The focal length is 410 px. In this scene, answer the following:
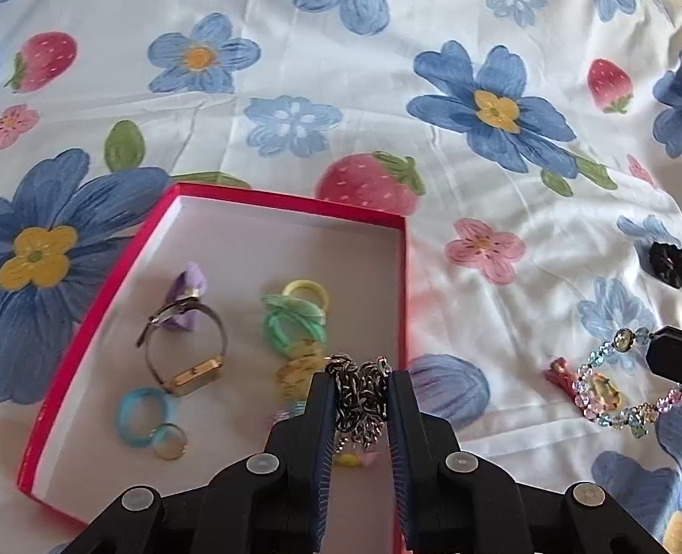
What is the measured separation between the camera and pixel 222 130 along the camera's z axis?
431 mm

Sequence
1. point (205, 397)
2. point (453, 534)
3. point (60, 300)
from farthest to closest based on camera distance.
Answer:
point (60, 300), point (205, 397), point (453, 534)

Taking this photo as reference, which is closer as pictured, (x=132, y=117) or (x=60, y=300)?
(x=60, y=300)

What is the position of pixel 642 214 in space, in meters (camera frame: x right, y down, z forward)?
(0.445, -0.095, 0.490)

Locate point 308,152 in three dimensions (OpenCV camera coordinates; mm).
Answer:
(-37, -139, 449)

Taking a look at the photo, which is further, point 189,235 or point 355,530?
point 189,235

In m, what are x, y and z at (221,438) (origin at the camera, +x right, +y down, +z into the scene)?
(-0.073, 0.097, 0.229)

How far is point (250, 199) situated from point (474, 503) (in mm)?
331

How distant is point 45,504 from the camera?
0.535ft

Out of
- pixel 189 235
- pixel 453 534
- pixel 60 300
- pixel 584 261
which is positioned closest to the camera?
pixel 453 534

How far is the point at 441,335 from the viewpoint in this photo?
1.002ft

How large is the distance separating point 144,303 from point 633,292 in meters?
0.464

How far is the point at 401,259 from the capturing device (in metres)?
0.336

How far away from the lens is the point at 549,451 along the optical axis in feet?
0.771

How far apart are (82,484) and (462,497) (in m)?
0.231

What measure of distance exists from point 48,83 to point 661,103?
41.84 inches

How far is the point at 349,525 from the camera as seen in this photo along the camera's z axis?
0.656 feet

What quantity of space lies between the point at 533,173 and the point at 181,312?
17.56 inches

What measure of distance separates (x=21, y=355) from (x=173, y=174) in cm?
22.9

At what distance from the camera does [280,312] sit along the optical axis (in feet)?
0.921

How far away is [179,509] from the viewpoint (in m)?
0.069

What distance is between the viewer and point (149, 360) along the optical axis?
24.1 centimetres
